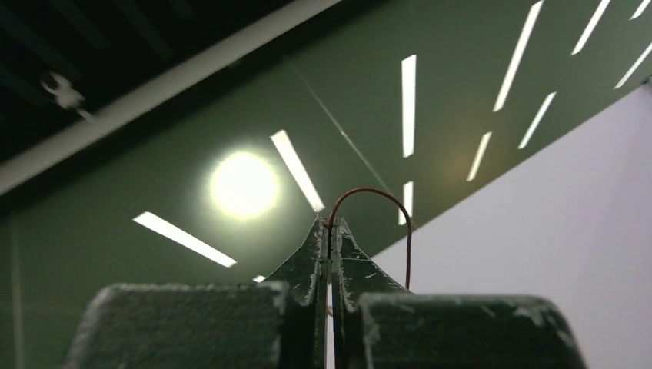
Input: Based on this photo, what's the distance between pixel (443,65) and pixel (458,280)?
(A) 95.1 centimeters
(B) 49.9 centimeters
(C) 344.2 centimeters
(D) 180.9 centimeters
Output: B
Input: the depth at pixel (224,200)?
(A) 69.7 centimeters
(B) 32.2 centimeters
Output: A
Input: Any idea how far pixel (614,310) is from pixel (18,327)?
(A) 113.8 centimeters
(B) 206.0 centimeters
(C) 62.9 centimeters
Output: A
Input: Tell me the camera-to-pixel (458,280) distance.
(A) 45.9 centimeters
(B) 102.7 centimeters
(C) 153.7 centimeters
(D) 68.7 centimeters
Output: D
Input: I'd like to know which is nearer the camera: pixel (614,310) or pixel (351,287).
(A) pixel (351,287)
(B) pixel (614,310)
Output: A
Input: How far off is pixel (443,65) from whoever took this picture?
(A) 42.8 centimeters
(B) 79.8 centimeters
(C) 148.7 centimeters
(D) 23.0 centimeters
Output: B
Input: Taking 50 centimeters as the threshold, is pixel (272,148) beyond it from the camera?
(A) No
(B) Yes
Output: B
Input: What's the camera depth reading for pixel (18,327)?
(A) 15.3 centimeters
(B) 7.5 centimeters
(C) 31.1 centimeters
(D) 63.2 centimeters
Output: D
